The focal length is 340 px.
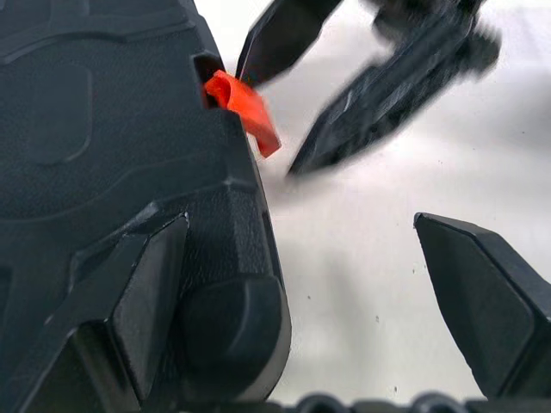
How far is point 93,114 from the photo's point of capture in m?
0.135

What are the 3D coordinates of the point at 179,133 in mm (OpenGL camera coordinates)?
(-35, 28, -125)

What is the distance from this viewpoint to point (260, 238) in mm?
104

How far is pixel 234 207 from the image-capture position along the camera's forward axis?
106 mm

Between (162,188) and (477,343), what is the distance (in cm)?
9.9

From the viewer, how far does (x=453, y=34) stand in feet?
0.349

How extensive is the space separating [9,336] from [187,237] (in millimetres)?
54

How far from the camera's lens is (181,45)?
6.07 inches

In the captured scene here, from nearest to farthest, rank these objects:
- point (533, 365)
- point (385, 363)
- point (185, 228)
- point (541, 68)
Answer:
point (533, 365)
point (185, 228)
point (385, 363)
point (541, 68)

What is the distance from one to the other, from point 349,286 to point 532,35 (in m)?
0.236

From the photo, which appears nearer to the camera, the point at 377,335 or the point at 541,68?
the point at 377,335

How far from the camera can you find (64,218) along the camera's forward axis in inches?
4.35

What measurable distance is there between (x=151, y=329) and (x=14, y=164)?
9.7 centimetres

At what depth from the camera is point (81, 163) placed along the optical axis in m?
0.122

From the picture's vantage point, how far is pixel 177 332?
0.298 ft

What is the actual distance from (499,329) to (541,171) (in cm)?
14.8

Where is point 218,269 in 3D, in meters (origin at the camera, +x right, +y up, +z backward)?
(-0.016, -0.018, -0.097)

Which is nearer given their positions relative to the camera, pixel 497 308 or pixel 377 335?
pixel 497 308

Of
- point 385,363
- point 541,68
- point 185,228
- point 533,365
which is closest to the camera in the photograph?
point 533,365

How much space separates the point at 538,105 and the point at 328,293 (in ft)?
0.576

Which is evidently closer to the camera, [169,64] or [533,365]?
[533,365]

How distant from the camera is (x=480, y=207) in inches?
6.46

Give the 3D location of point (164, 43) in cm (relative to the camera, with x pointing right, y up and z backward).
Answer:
(-5.1, 7.7, -15.6)
